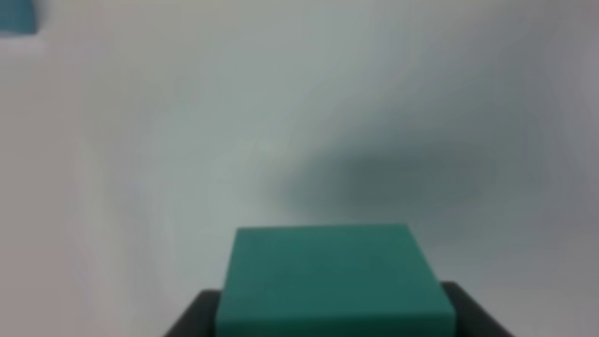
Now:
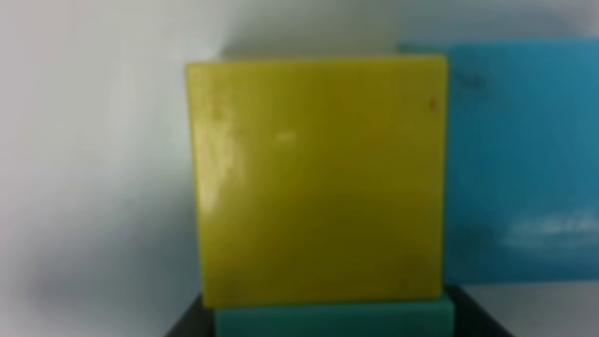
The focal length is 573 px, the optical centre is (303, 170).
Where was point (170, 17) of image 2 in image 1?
out of view
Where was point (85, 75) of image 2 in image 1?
out of view
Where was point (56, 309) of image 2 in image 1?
out of view
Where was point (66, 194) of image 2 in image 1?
out of view
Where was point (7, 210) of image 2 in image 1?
out of view
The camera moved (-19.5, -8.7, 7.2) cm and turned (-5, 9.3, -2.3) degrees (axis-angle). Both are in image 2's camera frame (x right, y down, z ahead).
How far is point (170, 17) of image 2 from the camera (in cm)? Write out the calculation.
Match in image 1: out of view, so can't triangulate
Estimated depth ≈ 12.2 cm
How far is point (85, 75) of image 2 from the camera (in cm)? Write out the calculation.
Match in image 1: out of view, so can't triangulate
Estimated depth ≈ 12.4 cm
